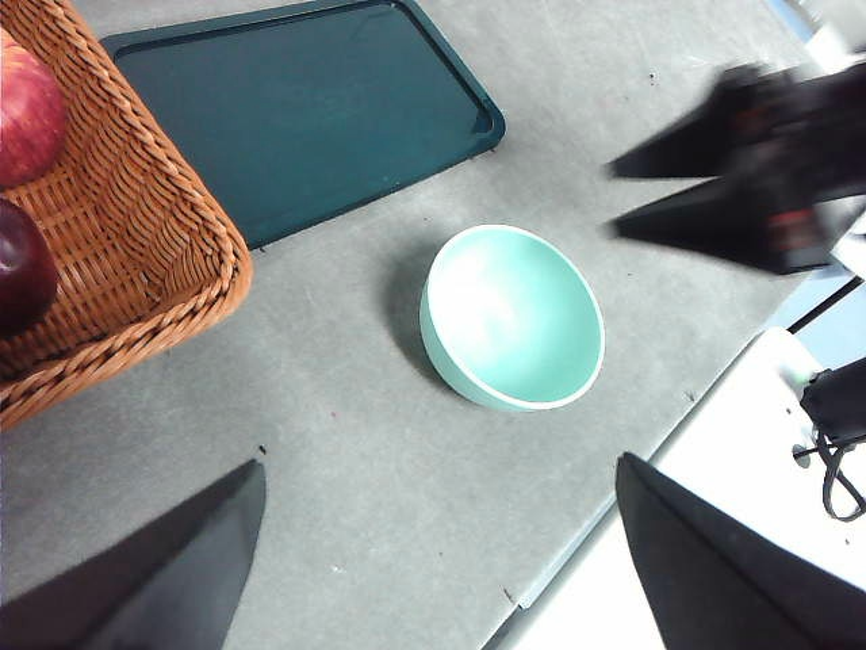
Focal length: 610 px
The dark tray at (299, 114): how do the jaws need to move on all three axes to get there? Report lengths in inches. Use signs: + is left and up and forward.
3.9, 2.3, 13.5
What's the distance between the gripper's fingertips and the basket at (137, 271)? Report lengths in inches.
10.5
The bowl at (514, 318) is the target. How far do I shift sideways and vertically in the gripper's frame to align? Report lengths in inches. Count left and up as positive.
-2.0, -3.0
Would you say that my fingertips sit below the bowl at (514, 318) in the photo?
yes
